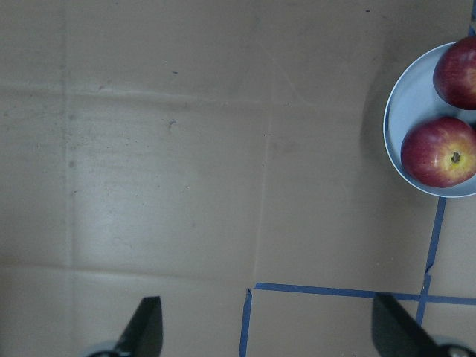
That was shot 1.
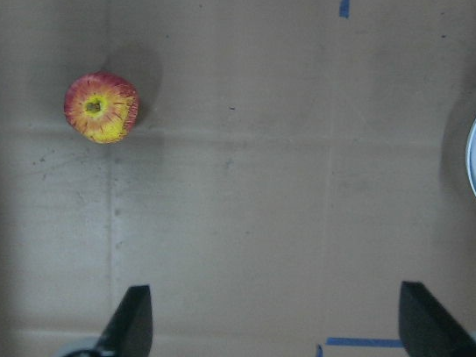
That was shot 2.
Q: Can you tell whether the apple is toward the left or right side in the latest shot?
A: left
